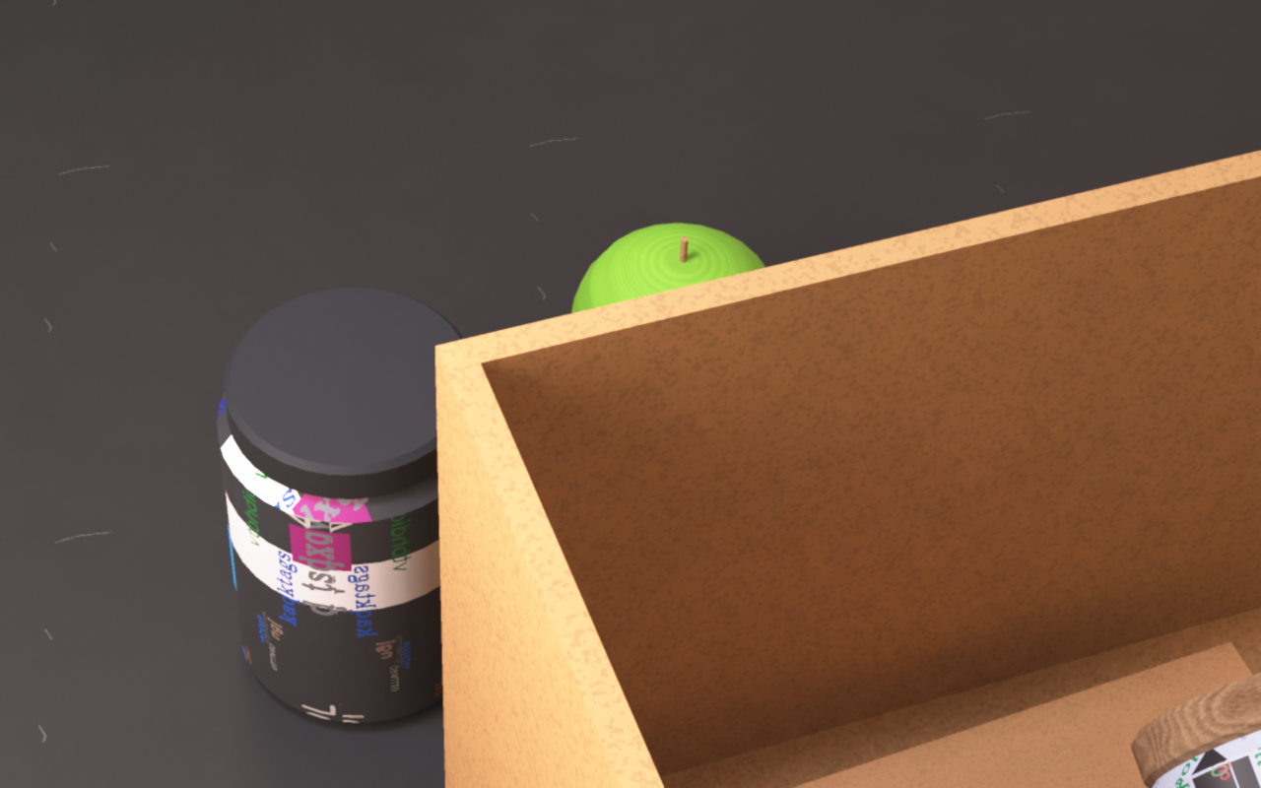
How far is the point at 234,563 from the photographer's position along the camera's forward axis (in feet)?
2.965

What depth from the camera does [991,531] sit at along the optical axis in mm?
881

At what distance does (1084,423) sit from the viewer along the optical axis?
85.5 cm

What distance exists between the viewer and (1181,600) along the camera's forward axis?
950 mm

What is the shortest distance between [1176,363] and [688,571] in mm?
157

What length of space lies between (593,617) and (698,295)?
126 millimetres

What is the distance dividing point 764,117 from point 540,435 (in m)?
0.384

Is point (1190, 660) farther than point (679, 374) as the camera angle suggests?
Yes

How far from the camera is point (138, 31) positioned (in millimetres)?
1148

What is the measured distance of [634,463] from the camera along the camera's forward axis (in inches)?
31.26

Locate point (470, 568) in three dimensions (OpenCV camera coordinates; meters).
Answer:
(-0.043, 0.047, 0.770)

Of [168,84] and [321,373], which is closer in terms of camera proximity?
[321,373]

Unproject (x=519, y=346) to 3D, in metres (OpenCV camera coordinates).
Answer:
(-0.029, -0.012, 0.745)

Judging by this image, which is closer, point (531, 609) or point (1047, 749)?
point (531, 609)

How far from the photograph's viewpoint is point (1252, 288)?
0.835 m

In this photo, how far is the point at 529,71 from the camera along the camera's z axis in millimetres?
1141

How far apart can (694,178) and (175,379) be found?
21.6 cm
